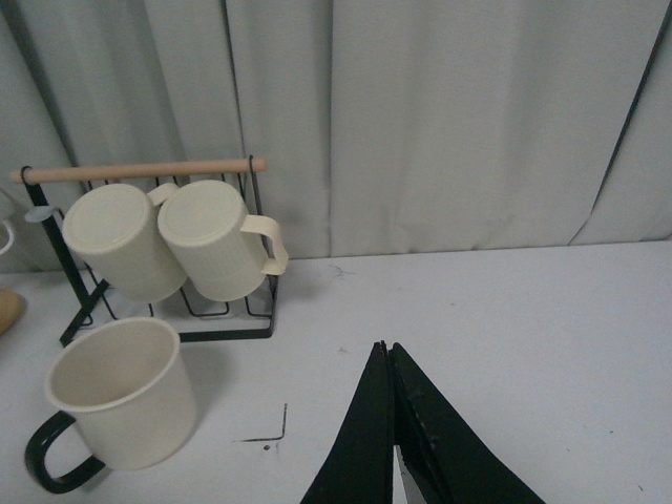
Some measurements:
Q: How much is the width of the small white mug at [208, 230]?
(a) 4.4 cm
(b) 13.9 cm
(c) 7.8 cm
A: c
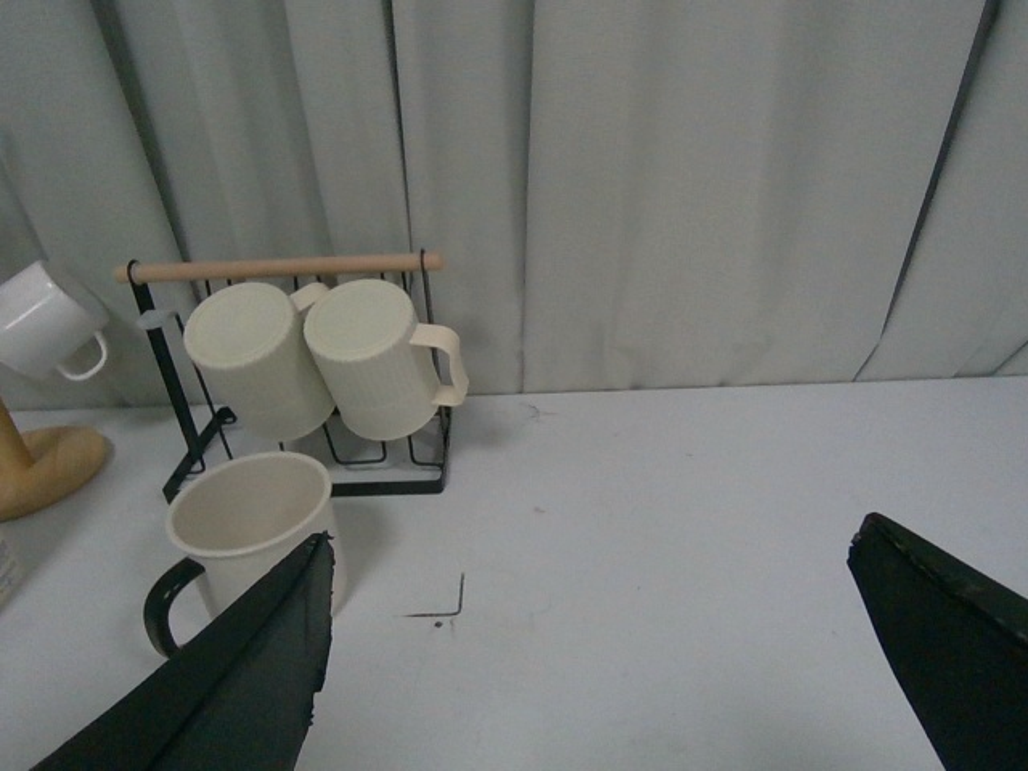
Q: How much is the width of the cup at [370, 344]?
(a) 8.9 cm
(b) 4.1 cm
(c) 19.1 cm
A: a
